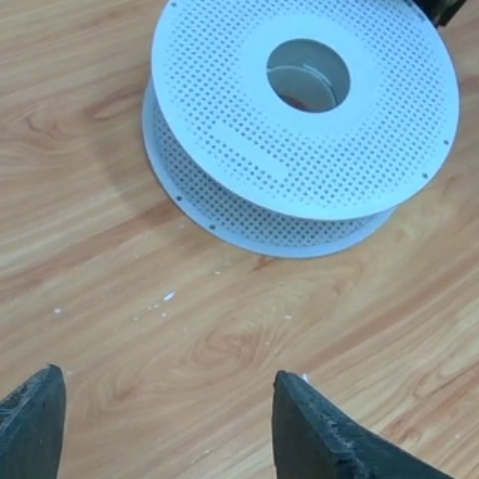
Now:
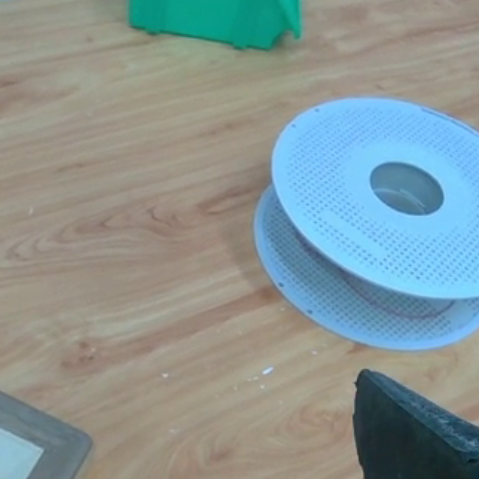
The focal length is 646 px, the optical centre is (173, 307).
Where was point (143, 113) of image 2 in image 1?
[11, 0]
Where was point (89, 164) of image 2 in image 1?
out of view
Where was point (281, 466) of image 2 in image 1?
[189, 399]
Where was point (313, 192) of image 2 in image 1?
[209, 95]
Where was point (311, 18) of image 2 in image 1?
out of view
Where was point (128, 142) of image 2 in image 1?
out of view
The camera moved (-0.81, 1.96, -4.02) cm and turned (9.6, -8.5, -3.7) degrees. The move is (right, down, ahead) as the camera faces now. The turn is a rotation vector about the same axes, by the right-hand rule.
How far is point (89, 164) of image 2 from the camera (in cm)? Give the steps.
Match in image 1: out of view, so can't triangulate
Depth ≈ 53.4 cm
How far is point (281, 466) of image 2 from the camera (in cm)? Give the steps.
Match in image 1: (189, 399)
Lens distortion: small
Without the rotation = (189, 399) rotated by (-9.6, 8.5, 3.7) degrees = (279, 520)
Shift in y = 520 − 466 = 54 px
Pixels from centre = 520 − 307 = 213 px
Depth = (focal length × move down − pixels from centre × move ahead) / shift = (646 × 1.96 − 213 × (-4.02)) / 54 = (1266.16 − (-856.26)) / 54 = 2122.42 / 54 = 39.3 cm
